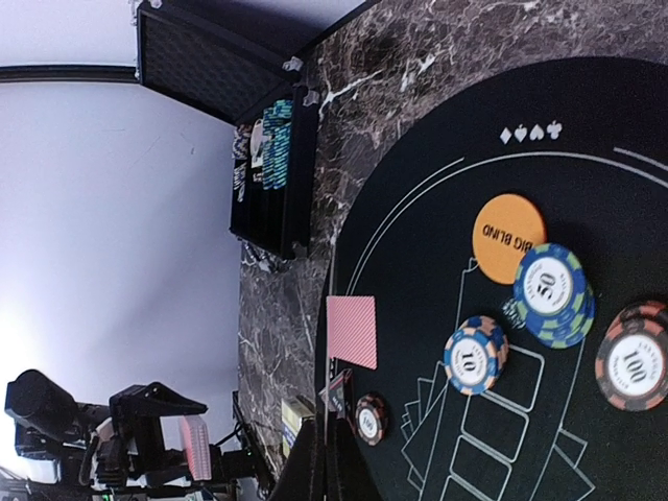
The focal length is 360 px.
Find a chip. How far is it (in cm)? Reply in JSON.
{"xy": [472, 362], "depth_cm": 18.5}
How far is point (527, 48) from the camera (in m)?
0.160
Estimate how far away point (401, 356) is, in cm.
26.4
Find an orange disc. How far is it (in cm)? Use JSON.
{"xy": [508, 227], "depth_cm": 17.6}
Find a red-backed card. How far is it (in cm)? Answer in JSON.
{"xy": [351, 313], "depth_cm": 33.1}
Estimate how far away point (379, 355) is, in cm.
28.9
